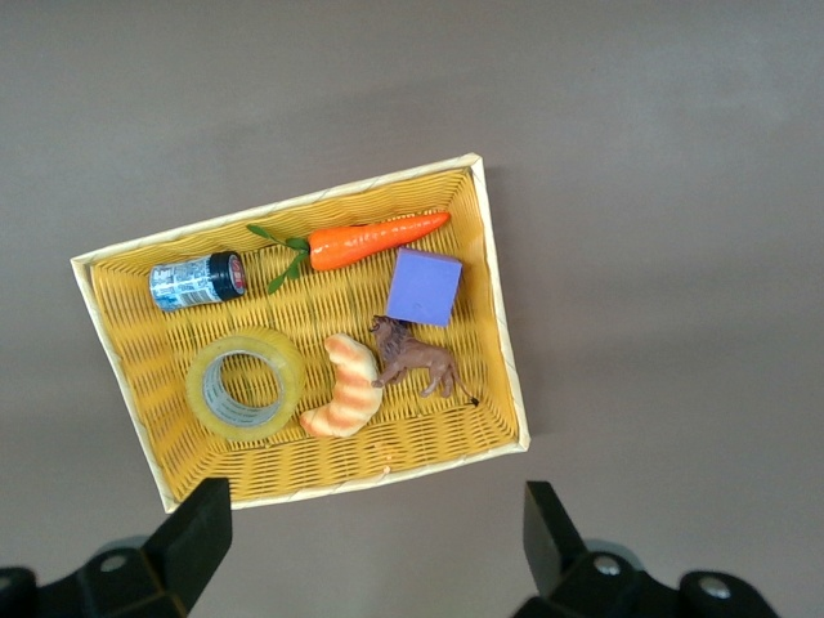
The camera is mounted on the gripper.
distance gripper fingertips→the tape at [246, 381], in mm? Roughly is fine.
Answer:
426
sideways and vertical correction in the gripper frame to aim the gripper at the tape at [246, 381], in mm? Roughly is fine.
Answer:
left: 172 / down: 63
